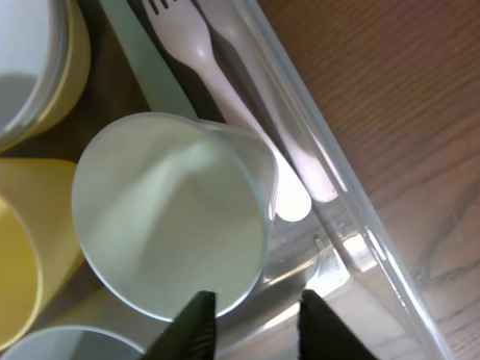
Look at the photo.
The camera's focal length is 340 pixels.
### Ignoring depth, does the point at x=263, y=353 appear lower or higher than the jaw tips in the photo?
lower

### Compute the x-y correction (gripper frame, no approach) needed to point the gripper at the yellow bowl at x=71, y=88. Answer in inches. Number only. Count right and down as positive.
-3.5, -1.7

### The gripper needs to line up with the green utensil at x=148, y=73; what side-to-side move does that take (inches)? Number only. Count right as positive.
-2.3

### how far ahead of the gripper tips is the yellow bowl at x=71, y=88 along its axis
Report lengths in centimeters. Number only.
10.2

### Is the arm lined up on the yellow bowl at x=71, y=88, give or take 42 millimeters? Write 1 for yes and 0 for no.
0

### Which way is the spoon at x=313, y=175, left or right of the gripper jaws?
right

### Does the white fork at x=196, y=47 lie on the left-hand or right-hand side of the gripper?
left

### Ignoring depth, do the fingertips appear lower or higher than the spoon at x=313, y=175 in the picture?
lower

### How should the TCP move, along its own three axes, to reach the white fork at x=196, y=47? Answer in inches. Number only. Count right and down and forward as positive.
-1.2, -2.4, 5.4

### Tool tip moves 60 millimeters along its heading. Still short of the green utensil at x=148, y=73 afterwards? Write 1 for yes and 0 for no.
1

